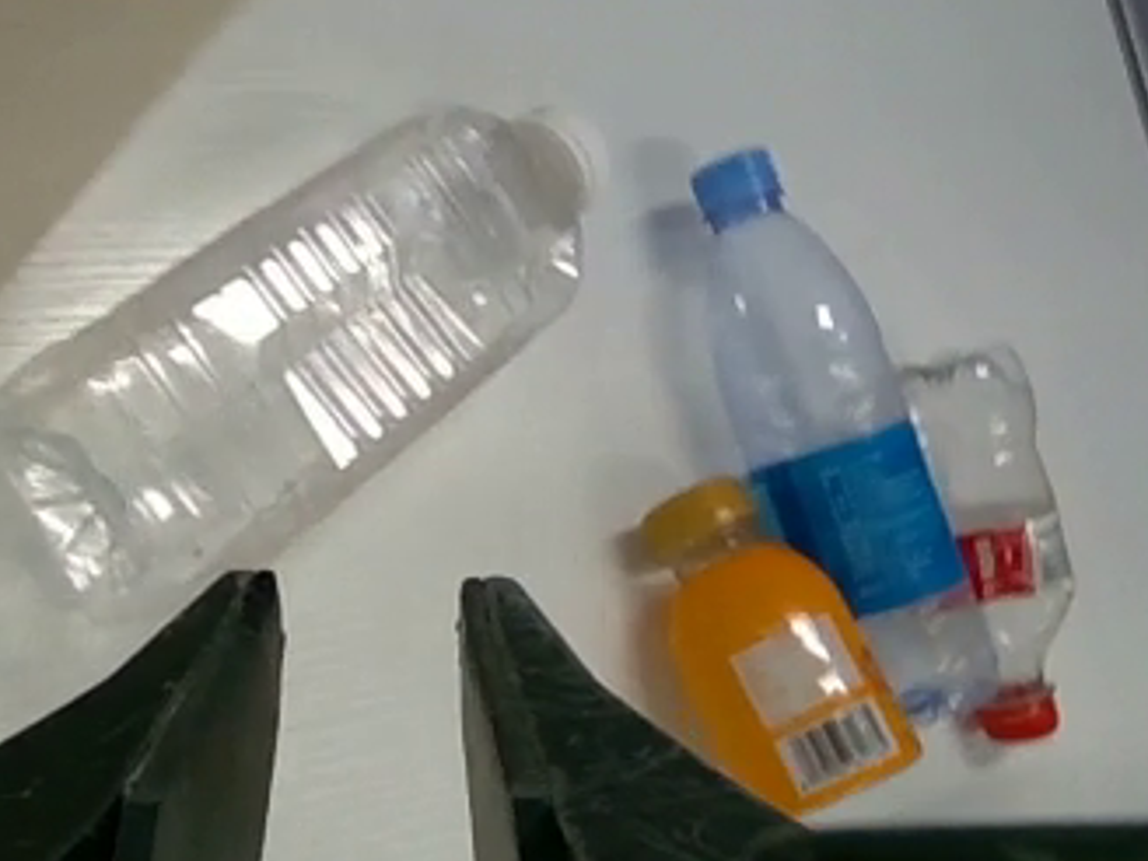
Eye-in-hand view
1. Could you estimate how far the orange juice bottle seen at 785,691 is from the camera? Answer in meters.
I'd say 0.450 meters.
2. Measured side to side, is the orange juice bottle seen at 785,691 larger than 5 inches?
No.
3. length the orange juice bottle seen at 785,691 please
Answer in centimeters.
11.3 centimeters end to end.
